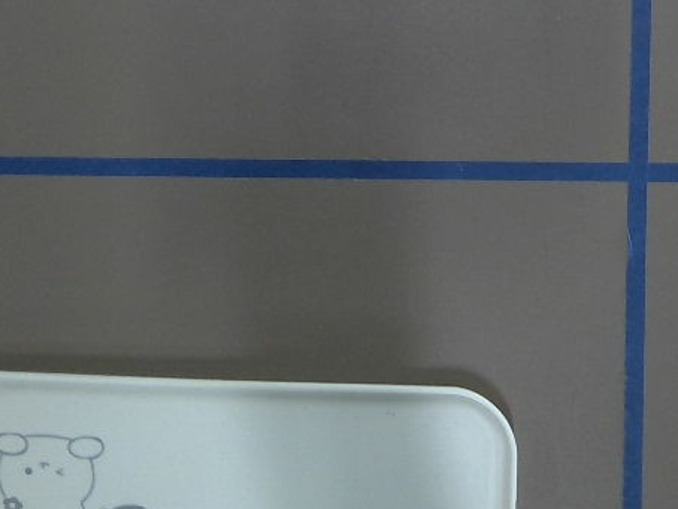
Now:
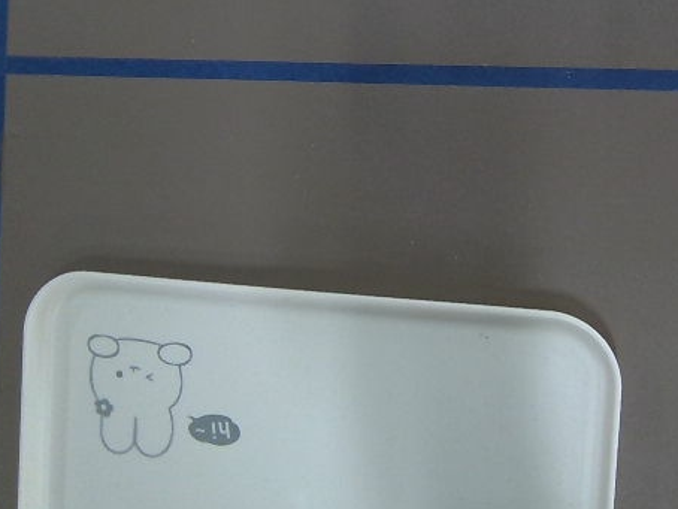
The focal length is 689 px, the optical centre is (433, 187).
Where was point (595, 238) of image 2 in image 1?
[489, 316]
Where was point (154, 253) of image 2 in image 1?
[62, 347]
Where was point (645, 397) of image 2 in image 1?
[540, 461]
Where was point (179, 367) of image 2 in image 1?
[91, 461]
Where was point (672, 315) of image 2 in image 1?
[560, 384]
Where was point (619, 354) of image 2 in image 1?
[513, 421]
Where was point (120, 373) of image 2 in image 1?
[29, 470]
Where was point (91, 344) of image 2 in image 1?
out of view
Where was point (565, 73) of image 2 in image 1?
[457, 166]
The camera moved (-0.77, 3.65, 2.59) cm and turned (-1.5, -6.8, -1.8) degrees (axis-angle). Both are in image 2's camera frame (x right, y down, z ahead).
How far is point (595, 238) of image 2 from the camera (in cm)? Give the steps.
Same point in image 1: (489, 316)
Lens distortion: small
Without the rotation = (489, 316) rotated by (1.5, 6.8, 1.8) degrees = (568, 302)
Disparity in y = 302 - 238 = 64 px
Pixels from centre = 302 - 187 = 115 px
Depth = (focal length · move down - pixels from centre · move ahead) / disparity = (689 · 3.65 - 115 · 2.59) / 64 = (2514.85 - 297.85) / 64 = 2217 / 64 = 34.6 cm
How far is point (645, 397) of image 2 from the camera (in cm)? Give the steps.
Same point in image 1: (540, 461)
Lens distortion: small
Without the rotation = (540, 461) rotated by (1.5, 6.8, 1.8) degrees = (616, 451)
Disparity in y = 451 - 397 = 54 px
Pixels from centre = 451 - 187 = 264 px
Depth = (focal length · move down - pixels from centre · move ahead) / disparity = (689 · 3.65 - 264 · 2.59) / 54 = (2514.85 - 683.76) / 54 = 1831.09 / 54 = 33.9 cm
